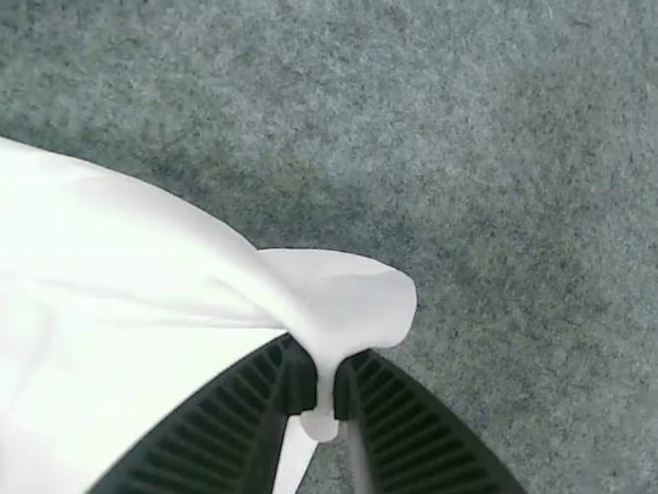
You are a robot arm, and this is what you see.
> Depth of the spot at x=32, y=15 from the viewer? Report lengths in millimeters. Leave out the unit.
214
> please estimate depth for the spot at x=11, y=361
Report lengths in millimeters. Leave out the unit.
183
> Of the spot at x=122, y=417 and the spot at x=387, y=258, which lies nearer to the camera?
spot at x=122, y=417
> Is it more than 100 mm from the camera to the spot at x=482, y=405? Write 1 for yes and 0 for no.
1
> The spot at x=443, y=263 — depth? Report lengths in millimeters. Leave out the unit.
249
